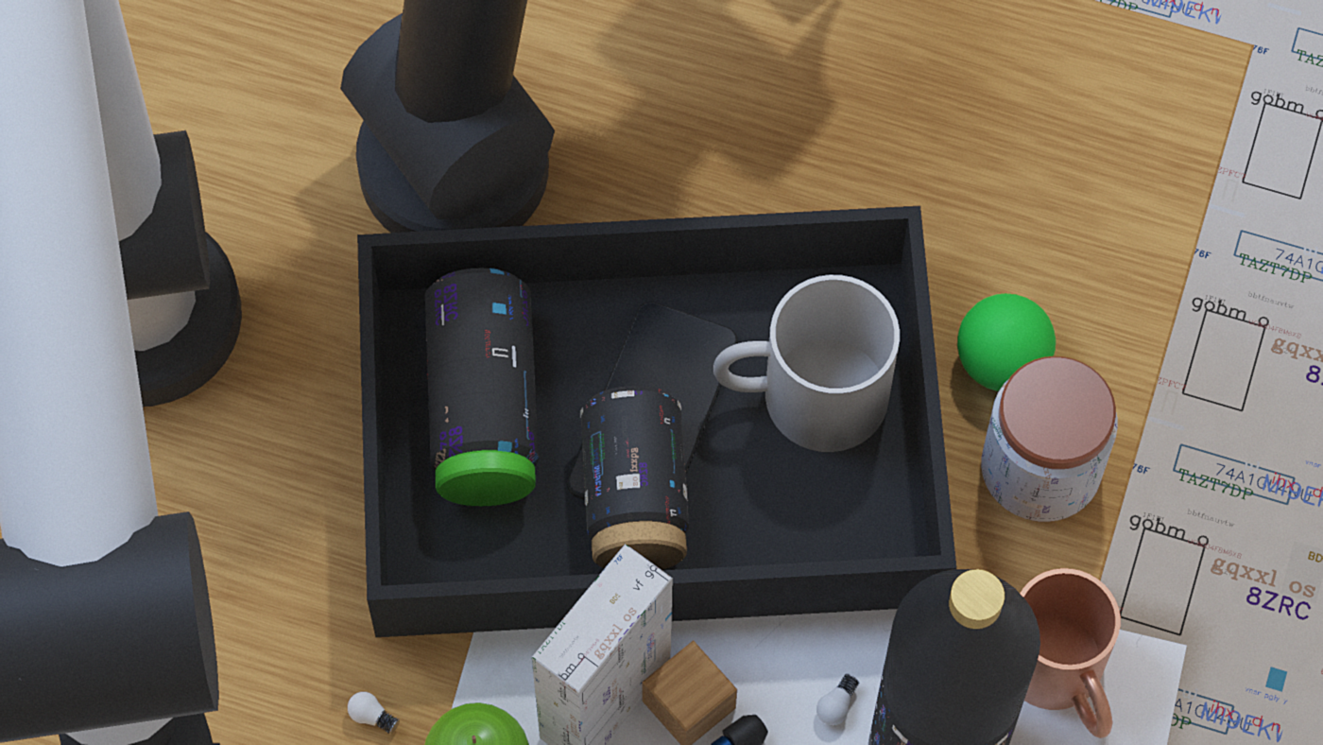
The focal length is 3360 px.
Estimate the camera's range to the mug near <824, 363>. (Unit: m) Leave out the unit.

2.30

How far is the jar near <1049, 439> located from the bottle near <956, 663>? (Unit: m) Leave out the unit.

0.27

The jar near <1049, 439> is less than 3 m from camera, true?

Yes

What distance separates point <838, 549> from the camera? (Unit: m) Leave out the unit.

2.25

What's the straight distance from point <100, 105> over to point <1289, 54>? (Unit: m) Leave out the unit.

1.53

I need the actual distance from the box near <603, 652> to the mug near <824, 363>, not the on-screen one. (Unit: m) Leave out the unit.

0.34

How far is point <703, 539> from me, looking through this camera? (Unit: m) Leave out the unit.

2.25

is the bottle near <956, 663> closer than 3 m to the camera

Yes

